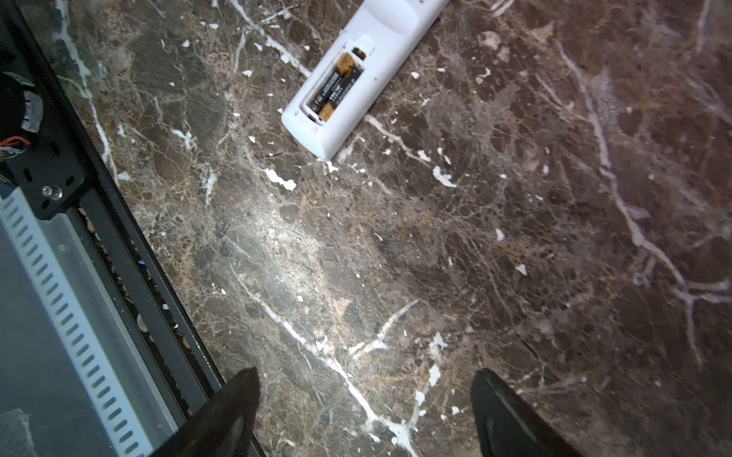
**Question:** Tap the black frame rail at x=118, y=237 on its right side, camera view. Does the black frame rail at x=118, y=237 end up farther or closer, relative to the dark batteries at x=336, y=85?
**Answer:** Farther

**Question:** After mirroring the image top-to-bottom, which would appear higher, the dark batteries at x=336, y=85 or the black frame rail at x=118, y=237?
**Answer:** The black frame rail

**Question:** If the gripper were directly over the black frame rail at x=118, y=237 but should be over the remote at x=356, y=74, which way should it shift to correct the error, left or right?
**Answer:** Right

